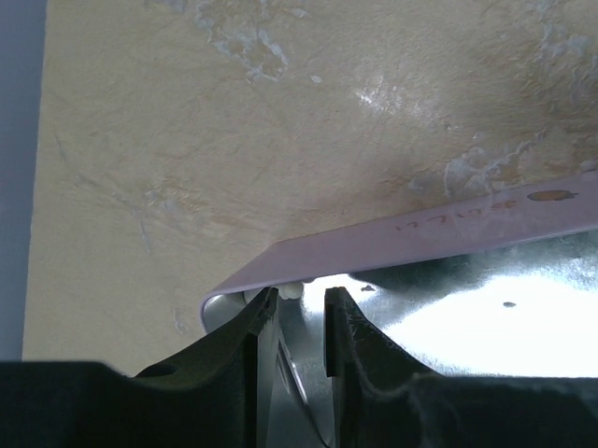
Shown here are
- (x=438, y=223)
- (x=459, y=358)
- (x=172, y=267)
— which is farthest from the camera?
(x=172, y=267)

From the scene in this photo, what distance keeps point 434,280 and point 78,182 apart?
0.18 meters

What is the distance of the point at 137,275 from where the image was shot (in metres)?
0.22

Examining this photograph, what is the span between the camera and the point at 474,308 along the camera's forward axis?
154mm

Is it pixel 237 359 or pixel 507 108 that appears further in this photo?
pixel 507 108

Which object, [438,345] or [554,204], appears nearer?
[554,204]

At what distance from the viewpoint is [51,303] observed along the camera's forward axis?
25.6cm

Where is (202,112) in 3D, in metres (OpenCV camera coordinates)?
(-0.042, -0.049, 0.178)

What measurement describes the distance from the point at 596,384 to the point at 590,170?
125 mm

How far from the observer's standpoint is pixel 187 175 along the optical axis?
0.19 metres

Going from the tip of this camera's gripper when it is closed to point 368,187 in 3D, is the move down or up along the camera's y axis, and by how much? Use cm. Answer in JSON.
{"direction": "up", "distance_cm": 4.1}

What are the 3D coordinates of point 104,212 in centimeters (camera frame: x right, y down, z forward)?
(-10.2, -0.6, 21.7)

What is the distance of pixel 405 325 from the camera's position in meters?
0.17

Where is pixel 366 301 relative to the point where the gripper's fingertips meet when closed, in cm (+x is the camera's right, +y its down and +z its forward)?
(2.6, 0.7, 2.2)

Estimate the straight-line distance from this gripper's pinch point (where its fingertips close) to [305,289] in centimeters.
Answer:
3.0

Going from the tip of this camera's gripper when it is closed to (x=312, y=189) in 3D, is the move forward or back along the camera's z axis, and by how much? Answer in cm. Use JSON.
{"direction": "forward", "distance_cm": 2.0}

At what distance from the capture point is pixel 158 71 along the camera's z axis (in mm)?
181

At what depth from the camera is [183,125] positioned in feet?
0.60

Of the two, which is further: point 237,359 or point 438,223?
point 438,223

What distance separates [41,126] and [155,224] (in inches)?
3.17

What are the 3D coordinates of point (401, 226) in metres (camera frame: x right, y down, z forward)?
(0.037, 0.001, 0.144)

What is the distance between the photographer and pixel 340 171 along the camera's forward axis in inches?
6.35

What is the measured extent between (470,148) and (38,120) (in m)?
0.21

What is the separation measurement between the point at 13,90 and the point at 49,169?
0.139 feet

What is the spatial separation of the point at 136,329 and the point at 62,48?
14.9 cm

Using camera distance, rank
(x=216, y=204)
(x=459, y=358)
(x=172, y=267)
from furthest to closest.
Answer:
(x=172, y=267), (x=216, y=204), (x=459, y=358)

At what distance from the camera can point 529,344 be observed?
14.9cm
